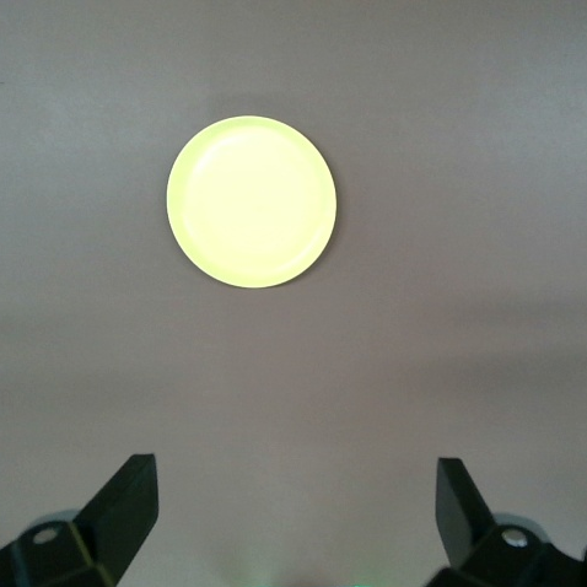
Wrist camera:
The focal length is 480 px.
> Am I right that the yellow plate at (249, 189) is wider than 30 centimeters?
No
